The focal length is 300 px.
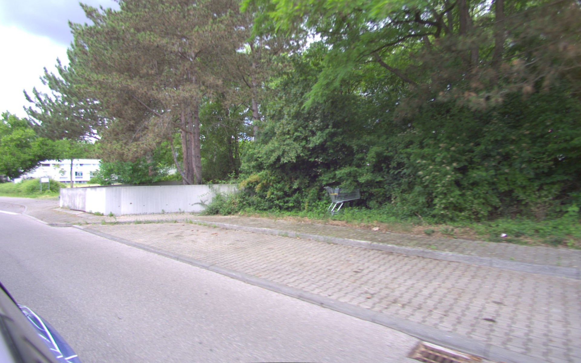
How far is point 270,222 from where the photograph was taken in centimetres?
922

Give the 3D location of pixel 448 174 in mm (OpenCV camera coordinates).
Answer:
(3673, -123, 6820)

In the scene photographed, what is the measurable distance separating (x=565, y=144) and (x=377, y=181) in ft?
14.3

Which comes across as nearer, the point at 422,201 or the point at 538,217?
the point at 538,217

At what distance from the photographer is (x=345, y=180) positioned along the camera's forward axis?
10097 mm

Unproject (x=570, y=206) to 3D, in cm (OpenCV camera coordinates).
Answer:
(584, 51, 620)

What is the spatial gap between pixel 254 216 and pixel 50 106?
21.8m

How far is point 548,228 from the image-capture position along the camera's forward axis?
5637 mm

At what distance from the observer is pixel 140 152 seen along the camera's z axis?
10.3m

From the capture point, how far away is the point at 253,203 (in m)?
11.7

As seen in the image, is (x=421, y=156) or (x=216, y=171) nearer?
(x=421, y=156)

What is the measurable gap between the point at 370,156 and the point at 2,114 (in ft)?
188

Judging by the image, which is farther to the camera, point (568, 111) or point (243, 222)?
point (243, 222)

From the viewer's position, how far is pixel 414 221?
7.50 m

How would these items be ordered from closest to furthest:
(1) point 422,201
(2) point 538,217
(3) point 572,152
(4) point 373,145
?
(3) point 572,152, (2) point 538,217, (1) point 422,201, (4) point 373,145

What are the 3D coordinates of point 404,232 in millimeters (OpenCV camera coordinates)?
(2720, 1156, 6920)

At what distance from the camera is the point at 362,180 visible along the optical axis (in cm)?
856

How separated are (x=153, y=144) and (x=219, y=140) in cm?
1317

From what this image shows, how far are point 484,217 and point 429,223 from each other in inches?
45.7

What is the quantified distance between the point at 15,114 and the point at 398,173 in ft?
195

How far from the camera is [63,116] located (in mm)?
21613

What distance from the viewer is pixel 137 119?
11721mm

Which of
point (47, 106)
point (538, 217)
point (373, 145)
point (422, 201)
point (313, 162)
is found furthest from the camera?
point (47, 106)
